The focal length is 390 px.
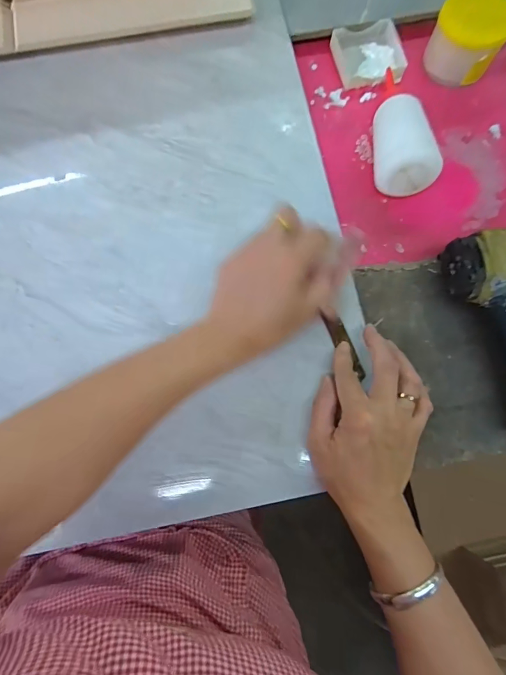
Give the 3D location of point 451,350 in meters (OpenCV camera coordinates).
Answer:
(0.205, 0.013, 0.403)

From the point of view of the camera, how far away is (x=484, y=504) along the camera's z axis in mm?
654

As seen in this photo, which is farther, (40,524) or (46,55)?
(46,55)

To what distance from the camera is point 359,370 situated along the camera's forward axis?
0.389 metres

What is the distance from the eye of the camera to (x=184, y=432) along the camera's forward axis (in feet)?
1.236

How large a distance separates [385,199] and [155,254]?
26.2 cm

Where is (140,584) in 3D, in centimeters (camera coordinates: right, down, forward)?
(-10.3, 22.6, 35.8)

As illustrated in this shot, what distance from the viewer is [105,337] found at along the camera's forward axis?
0.390 metres

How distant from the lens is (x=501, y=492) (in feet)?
2.100

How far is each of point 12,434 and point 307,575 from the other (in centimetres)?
79.5

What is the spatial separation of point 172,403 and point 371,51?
1.610ft

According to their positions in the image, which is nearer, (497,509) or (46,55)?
(46,55)

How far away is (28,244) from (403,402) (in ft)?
1.337

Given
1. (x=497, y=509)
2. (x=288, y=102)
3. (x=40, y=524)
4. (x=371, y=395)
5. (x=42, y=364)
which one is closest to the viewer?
(x=40, y=524)

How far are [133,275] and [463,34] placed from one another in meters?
0.448

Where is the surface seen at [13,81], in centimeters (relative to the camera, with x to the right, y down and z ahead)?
(-27.4, -29.2, 44.6)

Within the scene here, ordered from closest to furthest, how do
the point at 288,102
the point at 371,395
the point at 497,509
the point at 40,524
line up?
the point at 40,524
the point at 371,395
the point at 288,102
the point at 497,509

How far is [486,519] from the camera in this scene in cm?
64.9

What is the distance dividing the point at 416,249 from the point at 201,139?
0.885 feet

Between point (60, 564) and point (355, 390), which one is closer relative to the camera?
point (355, 390)

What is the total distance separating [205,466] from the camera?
0.373m

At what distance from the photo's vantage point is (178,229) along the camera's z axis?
0.414 meters

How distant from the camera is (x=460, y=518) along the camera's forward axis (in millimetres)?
675
